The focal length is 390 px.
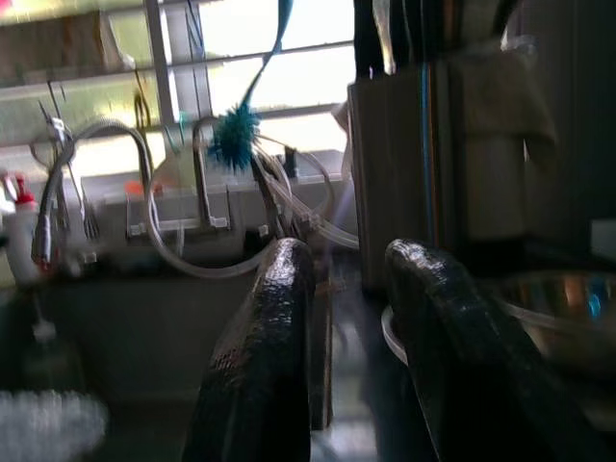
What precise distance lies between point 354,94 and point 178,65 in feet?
1.448

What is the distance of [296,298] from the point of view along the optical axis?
69 millimetres

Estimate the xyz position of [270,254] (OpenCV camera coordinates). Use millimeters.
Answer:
(-8, 7, 89)

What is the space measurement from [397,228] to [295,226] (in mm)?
164

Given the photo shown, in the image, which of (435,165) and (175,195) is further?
(175,195)

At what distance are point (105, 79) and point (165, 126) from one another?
143 millimetres

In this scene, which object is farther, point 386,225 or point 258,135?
point 258,135

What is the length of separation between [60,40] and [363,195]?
0.666 m

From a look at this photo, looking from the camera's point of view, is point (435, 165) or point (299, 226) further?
point (299, 226)

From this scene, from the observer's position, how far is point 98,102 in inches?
28.36

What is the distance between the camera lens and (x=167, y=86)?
70.6cm

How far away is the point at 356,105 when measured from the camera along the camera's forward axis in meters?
0.416

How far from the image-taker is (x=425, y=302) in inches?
2.88

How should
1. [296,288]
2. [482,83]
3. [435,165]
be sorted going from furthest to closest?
1. [482,83]
2. [435,165]
3. [296,288]

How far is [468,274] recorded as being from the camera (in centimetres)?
7.4

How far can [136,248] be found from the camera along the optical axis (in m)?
0.680

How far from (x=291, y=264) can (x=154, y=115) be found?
722mm

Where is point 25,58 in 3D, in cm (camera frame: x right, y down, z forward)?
(-52.4, -31.4, 71.6)

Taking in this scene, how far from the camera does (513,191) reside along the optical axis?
513 mm

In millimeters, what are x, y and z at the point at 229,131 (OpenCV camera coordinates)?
(-99, -122, 494)

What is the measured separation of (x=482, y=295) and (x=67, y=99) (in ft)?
2.792

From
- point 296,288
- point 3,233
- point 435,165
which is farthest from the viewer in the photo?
point 3,233

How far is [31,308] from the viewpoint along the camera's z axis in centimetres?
66.7
